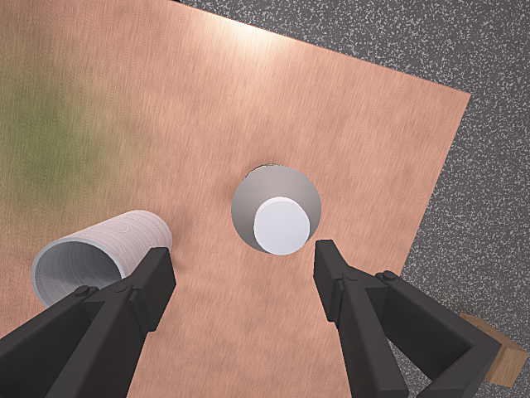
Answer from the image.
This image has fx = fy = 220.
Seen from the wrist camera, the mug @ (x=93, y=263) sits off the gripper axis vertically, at 6.6cm down.
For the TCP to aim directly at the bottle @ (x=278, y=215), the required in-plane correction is 1.9cm to the right and 2.5cm up.
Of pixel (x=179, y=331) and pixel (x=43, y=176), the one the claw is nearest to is pixel (x=179, y=331).
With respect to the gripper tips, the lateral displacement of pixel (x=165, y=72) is 8.5cm to the left.
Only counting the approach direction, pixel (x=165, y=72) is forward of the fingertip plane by 16.4cm.
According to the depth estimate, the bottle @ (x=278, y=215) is 11.9cm from the camera.
